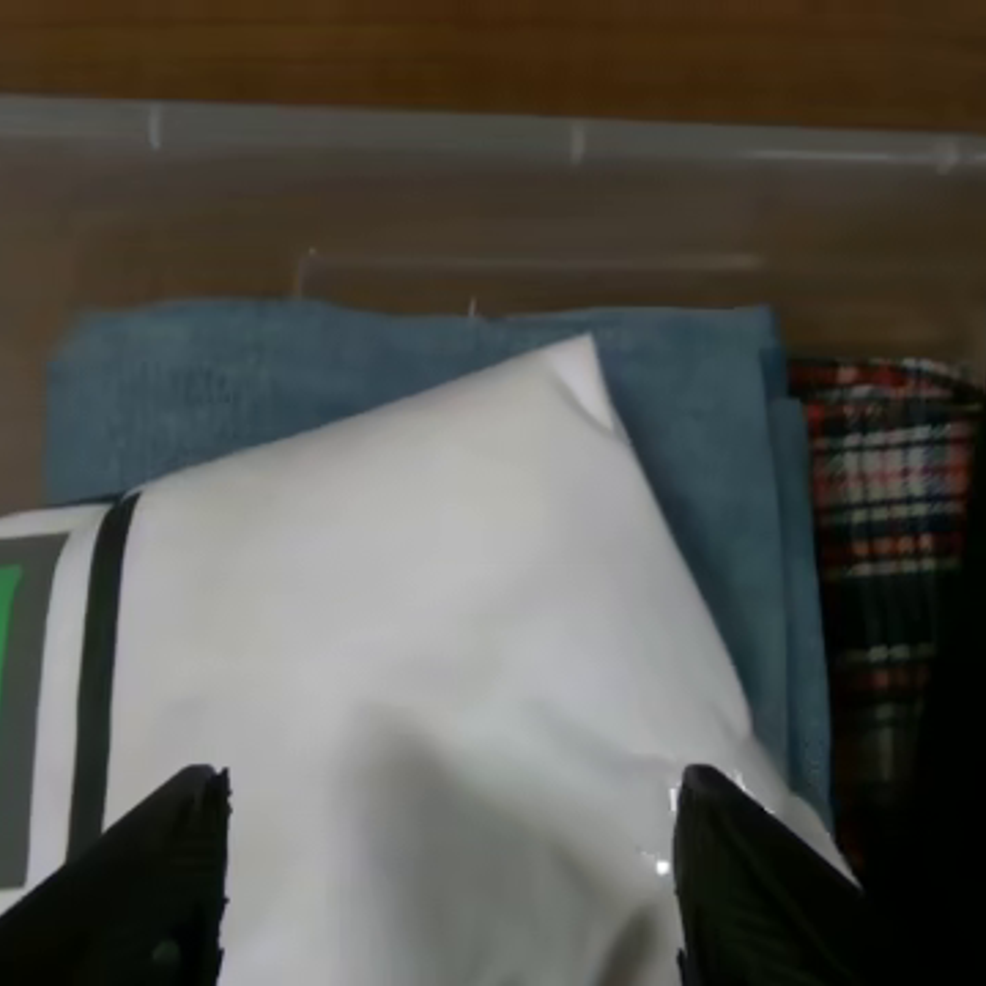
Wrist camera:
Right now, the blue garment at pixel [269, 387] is ten centimetres from the gripper tips.
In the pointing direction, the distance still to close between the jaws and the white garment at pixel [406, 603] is six centimetres.
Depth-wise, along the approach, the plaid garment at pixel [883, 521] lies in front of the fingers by fourteen centimetres.
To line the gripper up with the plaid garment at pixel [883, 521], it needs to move eleven centimetres right.
